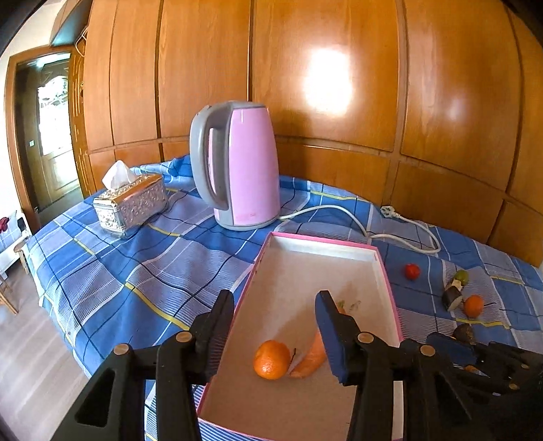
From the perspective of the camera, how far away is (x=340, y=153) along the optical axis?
0.510 m

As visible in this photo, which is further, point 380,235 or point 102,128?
point 102,128

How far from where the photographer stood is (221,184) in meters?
0.379

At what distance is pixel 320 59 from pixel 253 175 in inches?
13.77

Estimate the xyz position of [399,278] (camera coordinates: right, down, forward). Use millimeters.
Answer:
(217, 95, 314)

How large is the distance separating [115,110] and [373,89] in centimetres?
100.6

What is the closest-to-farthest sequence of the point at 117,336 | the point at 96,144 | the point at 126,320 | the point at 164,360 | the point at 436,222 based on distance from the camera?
1. the point at 164,360
2. the point at 117,336
3. the point at 126,320
4. the point at 436,222
5. the point at 96,144

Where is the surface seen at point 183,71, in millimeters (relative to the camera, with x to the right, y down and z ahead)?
(-282, -488, 541)

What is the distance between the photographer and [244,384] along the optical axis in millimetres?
166

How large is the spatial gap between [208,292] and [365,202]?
16.39 inches

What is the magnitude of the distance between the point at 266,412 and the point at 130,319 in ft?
0.671

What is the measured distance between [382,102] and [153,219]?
61.9 centimetres

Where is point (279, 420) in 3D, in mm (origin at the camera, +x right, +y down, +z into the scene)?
(7, 179, 134)

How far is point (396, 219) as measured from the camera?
0.484 meters

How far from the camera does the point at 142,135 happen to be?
0.717m

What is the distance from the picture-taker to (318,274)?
31.7 centimetres

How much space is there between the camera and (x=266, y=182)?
0.407 metres

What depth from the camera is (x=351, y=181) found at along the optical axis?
1.737ft

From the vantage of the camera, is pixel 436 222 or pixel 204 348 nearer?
pixel 204 348

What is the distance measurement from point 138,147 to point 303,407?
97.4cm

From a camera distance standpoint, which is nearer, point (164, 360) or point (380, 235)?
point (164, 360)

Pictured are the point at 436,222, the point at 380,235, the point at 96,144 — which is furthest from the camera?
the point at 96,144

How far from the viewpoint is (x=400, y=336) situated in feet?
0.605
